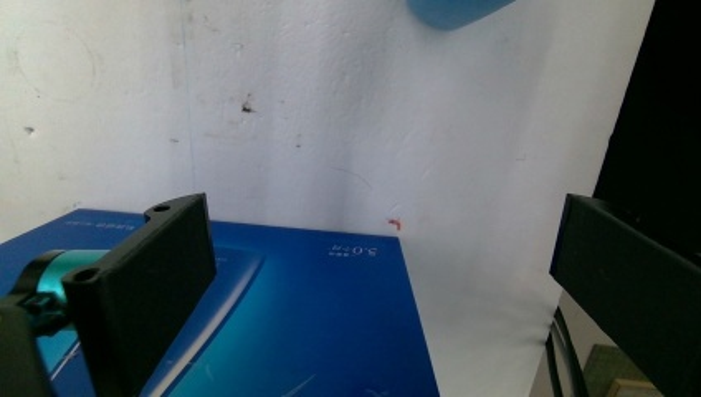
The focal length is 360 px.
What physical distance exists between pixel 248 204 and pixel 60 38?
16.0 centimetres

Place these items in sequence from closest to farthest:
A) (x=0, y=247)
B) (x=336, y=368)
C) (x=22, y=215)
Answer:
(x=336, y=368) → (x=0, y=247) → (x=22, y=215)

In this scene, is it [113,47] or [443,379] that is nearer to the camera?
[113,47]

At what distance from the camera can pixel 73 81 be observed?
0.788 ft

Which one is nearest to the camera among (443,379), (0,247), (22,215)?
(0,247)

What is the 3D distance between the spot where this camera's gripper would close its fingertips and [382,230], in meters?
0.165

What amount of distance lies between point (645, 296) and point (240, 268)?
191 mm

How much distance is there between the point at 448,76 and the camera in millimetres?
240

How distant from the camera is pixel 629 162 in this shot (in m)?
0.293

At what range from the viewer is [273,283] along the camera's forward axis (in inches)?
7.97

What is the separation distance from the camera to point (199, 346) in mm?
153

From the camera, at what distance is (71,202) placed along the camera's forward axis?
268mm

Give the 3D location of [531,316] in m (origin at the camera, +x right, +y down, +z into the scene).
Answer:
(0.154, 0.101, 0.304)

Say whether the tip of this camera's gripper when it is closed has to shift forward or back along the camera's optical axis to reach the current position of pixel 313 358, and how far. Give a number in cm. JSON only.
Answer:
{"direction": "forward", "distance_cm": 3.9}

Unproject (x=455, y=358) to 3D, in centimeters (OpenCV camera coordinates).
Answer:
(9.3, 14.2, 31.7)

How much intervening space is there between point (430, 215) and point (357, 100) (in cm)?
10.2

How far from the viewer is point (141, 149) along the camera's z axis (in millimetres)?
255

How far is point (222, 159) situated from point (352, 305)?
14.3 centimetres

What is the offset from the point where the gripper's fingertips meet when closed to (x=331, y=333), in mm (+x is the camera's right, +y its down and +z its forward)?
(-19, 56, 55)

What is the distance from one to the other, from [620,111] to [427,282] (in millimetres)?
199

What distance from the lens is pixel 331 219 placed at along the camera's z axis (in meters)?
0.273

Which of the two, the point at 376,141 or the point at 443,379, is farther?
the point at 443,379

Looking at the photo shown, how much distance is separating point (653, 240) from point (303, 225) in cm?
22.6

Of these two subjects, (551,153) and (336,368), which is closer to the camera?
(336,368)

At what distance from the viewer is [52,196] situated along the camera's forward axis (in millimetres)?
266

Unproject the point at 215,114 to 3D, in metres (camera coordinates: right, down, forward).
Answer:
(-0.093, -0.058, 0.248)

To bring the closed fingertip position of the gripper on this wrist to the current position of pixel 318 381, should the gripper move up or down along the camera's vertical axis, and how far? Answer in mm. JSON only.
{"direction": "down", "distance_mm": 65}
